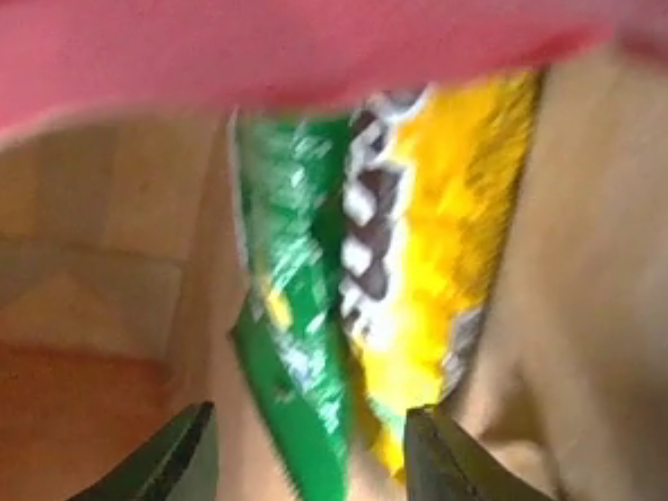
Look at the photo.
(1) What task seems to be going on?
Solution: A gripper seems to be reaching for shiny green and yellow packets.
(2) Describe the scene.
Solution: A blurry close-up shows a shiny green packet and a yellow packet side by side, with bold dark and white lettering or patterning between them. A pinkish-red shape covers the top of the view, and brownish surfaces lie on either side. Two dark gripper tips show at the bottom edge.
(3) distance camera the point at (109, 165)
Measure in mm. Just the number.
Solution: 328
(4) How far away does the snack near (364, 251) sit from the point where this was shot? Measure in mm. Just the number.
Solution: 173
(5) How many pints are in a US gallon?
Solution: 8 pints
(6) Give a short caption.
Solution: Gripper near green and yellow packets
